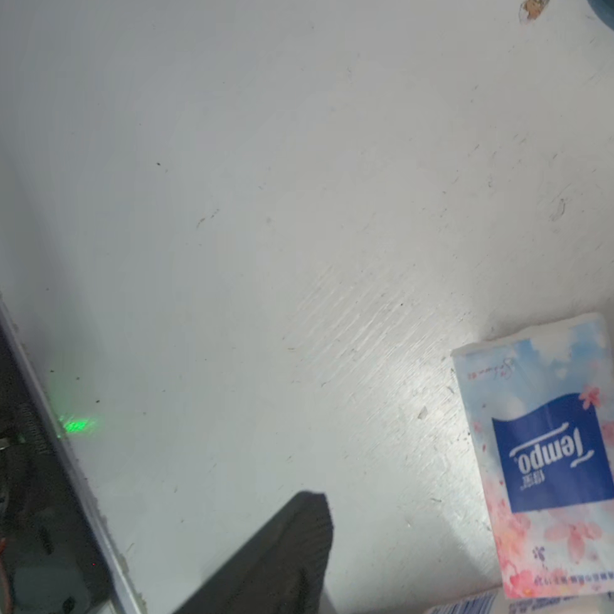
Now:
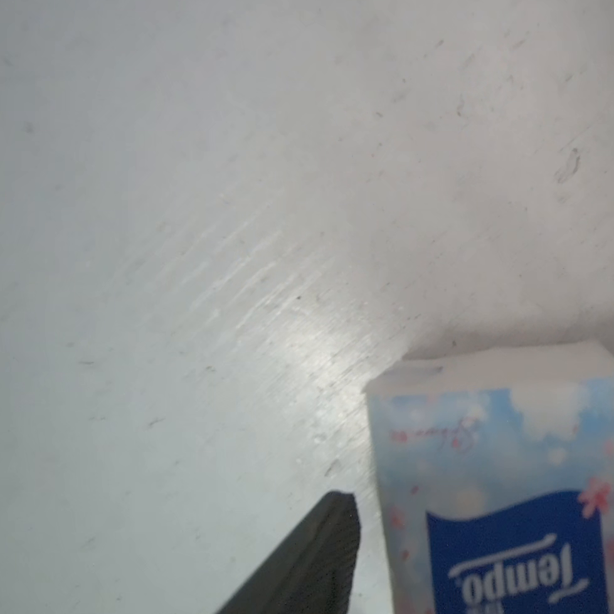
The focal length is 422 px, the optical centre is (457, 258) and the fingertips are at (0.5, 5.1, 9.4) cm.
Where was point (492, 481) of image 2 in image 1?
[526, 394]
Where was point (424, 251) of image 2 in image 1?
[473, 271]
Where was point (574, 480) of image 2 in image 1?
[574, 386]
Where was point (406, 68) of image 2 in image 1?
[457, 163]
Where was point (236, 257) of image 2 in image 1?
[368, 282]
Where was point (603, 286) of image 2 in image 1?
[587, 286]
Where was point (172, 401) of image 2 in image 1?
[333, 370]
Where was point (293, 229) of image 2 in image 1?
[398, 264]
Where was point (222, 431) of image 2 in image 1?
[359, 388]
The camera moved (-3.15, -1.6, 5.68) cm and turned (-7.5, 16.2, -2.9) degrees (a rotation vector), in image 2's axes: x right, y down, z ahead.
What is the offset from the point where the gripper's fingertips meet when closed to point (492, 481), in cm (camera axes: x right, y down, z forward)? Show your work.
Match in image 1: (526, 394)
Lens distortion: small
Without the rotation = (526, 394) rotated by (7.5, -16.2, 2.9) degrees = (400, 335)
Disparity in y = 335 - 481 = -146 px
Pixels from centre = 335 - 258 = 77 px
Depth = (focal length * move down - pixels from centre * move ahead) / disparity = (422 * (-1.6) - 77 * 5.68) / (-146) = (-675.2 - 437.36) / (-146) = -1112.56 / (-146) = 7.6 cm
Right of the camera: about 0.6 cm
Down from the camera: about 3.7 cm
Offset = (right, down, depth) - fingertips = (0.6, 3.7, 7.6) - (0.5, 5.1, 9.4) = (0.1, -1.4, -1.8) cm
Would the fingertips close on that exact spot? no
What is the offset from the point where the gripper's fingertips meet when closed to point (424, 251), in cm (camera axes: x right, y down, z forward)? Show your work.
Match in image 1: (473, 271)
Lens distortion: small
Without the rotation = (473, 271) rotated by (7.5, -16.2, 2.9) degrees = (352, 213)
Disparity in x = 352 - 424 = -72 px
Pixels from centre = 352 - 457 = -105 px
Depth = (focal length * move right - pixels from centre * move ahead) / disparity = (422 * (-3.15) - (-105) * 5.68) / (-72) = (-1329.3 - (-596.4)) / (-72) = -732.9 / (-72) = 10.2 cm
Right of the camera = (x - centre x) * depth / focal length = (424 - 457) * 10.2 / 422 = -0.8 cm
Down from the camera = (y - centre y) * depth / focal length = (251 - 258) * 10.2 / 422 = -0.2 cm
Offset = (right, down, depth) - fingertips = (-0.8, -0.2, 10.2) - (0.5, 5.1, 9.4) = (-1.3, -5.3, 0.8) cm
Would the fingertips close on that exact spot? no
